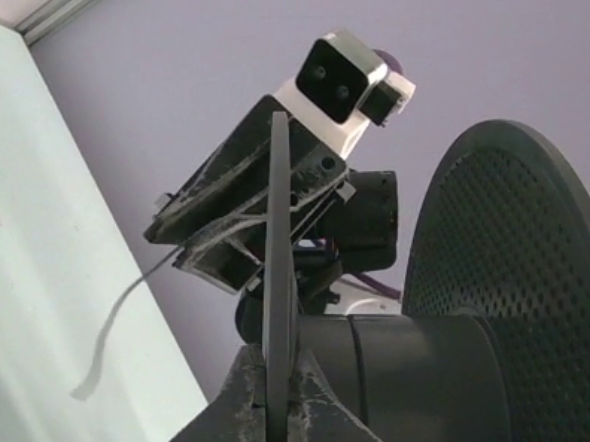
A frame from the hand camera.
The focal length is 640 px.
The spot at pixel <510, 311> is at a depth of 155mm.
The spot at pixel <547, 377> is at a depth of 136mm.
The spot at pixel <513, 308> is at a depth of 154mm.
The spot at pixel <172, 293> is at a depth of 933mm.
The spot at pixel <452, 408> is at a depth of 158mm.
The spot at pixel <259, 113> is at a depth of 371mm.
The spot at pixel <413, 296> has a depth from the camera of 234mm.
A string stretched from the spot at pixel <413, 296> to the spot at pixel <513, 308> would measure 81mm.
